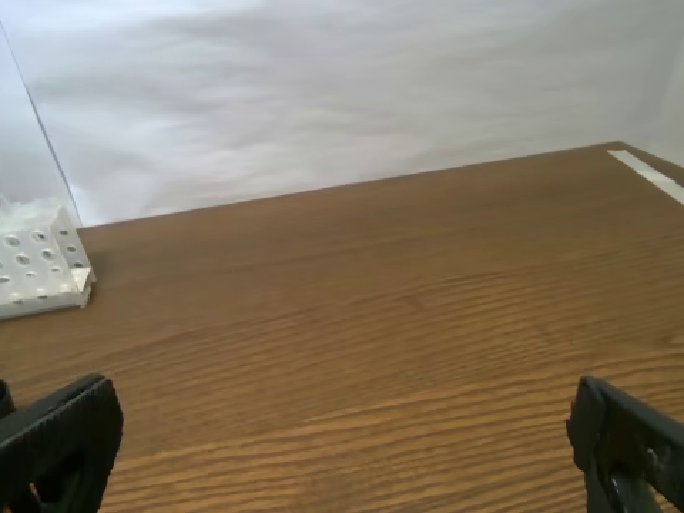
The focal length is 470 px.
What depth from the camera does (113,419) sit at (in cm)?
9.8

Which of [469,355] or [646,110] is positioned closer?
[469,355]

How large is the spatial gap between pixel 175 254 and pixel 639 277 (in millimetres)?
470

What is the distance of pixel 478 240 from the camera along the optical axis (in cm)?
49.7

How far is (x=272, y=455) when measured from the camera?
291mm

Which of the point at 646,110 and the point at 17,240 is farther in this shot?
the point at 646,110

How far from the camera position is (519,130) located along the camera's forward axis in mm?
666

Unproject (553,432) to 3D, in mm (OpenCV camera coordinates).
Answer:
(132, 110, 288)

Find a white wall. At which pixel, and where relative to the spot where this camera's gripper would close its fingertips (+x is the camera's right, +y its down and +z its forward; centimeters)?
(359,86), offset (2.2, -24.6, 48.9)

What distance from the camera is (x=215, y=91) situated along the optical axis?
1.835 ft

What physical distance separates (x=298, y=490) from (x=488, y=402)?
0.447 feet

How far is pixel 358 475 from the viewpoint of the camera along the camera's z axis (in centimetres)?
27.5

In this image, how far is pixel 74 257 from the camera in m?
0.45

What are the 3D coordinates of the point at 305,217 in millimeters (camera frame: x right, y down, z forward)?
(-45, -48, 578)

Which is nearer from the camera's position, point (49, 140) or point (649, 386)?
point (649, 386)

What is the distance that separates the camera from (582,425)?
3.67 inches

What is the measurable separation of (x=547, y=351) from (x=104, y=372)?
1.131 feet

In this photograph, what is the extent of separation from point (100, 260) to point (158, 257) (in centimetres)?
6.9
